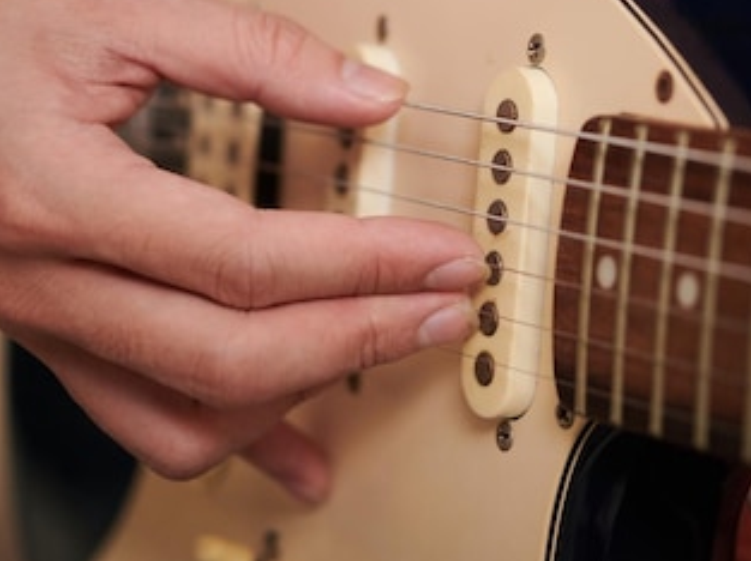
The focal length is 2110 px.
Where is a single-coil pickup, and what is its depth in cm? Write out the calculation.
Position in the image: (512, 240)
Opposite edges: (500, 418), (524, 68)
Size in pixels = sqrt((524 - 500)^2 + (418 - 68)^2) = 351 px
Real size: about 6.9 cm
Distance = focal length * real size / size in pixels = 2110 * 6.9 / 351 = 41.5 cm
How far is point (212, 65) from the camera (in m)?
0.426
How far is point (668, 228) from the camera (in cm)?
37.6
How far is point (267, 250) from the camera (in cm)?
40.6
